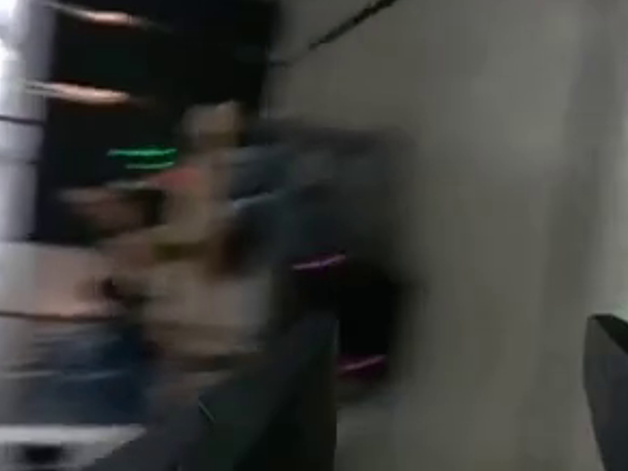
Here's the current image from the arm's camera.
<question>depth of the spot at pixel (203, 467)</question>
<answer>0.06 m</answer>
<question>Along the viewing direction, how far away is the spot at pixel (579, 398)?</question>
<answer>1.87 m</answer>
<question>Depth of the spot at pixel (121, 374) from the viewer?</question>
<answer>3.74 m</answer>
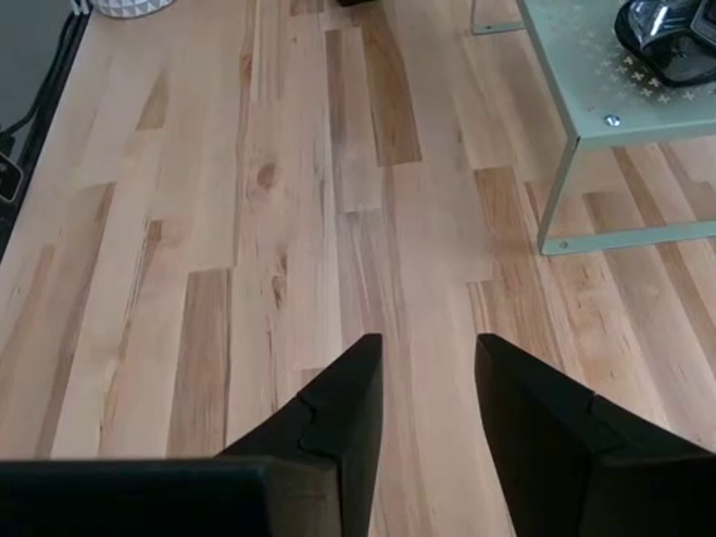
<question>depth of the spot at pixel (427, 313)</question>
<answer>0.38 m</answer>
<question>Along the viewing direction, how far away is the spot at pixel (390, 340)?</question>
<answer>0.37 m</answer>
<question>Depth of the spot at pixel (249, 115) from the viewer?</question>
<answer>0.52 m</answer>
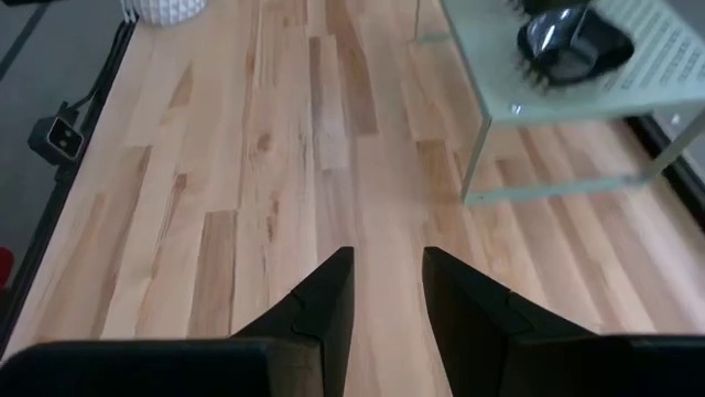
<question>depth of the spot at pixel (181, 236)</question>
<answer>0.40 m</answer>
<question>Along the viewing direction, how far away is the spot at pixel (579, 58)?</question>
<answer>0.30 m</answer>
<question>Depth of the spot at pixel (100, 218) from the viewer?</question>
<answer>0.42 m</answer>
